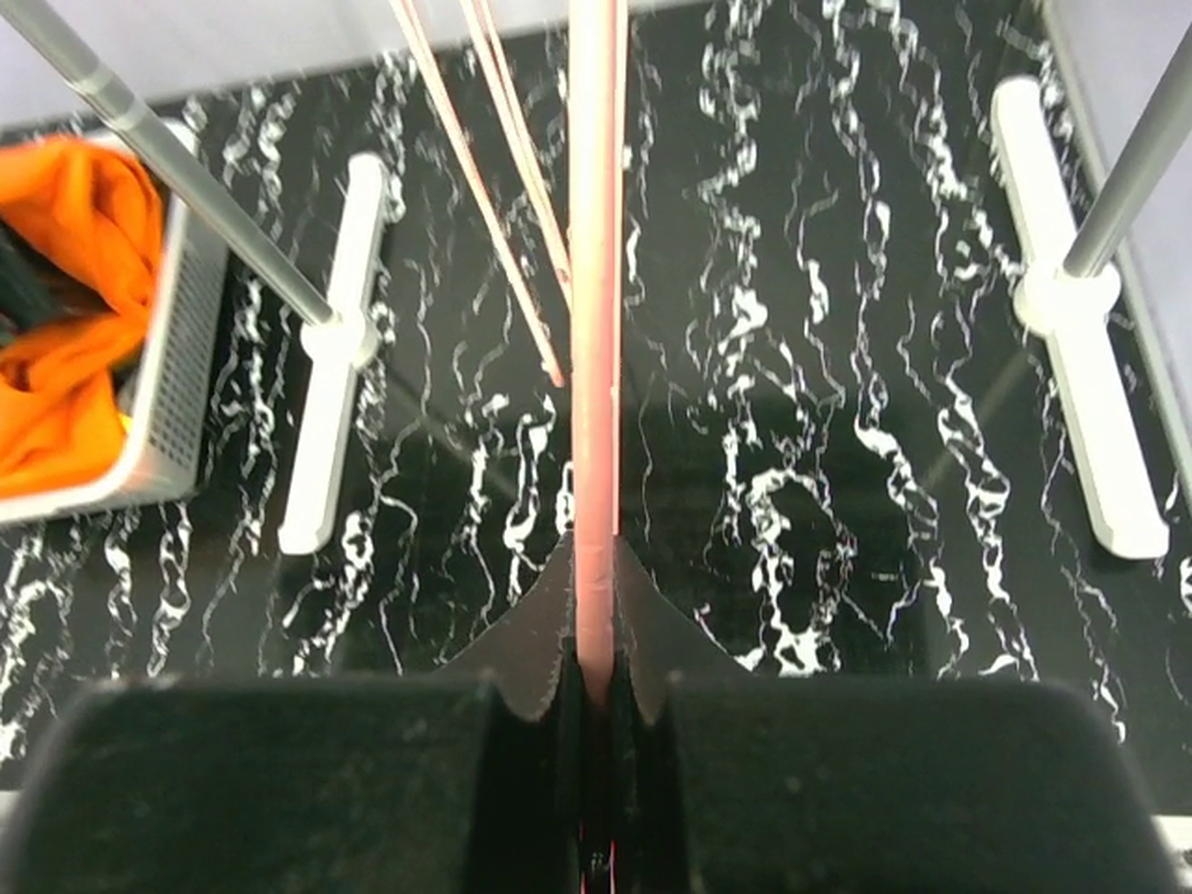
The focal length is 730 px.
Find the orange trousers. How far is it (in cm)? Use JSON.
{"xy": [81, 200], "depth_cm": 51.5}
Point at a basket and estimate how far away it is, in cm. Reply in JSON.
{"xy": [155, 470], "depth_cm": 54.1}
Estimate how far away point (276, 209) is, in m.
0.706
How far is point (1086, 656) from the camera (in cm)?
43.0
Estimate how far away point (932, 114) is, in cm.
58.9
